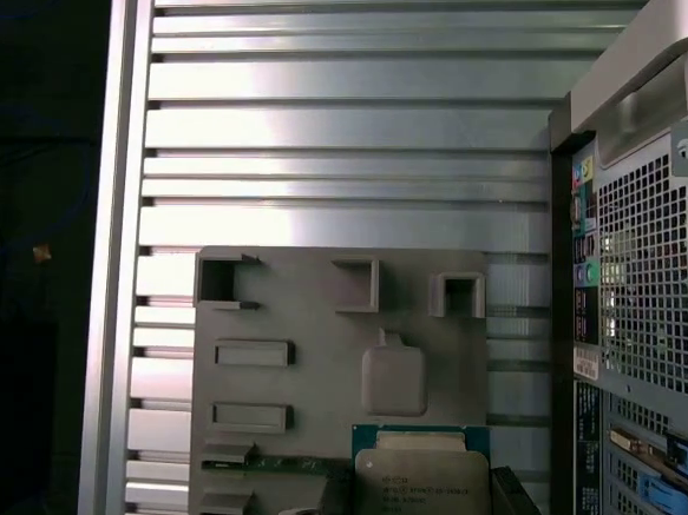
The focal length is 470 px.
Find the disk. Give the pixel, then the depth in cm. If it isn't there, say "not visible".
not visible
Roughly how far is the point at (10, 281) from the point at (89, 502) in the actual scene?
approx 111.0 centimetres
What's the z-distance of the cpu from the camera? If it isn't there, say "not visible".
Roughly 12.9 centimetres.
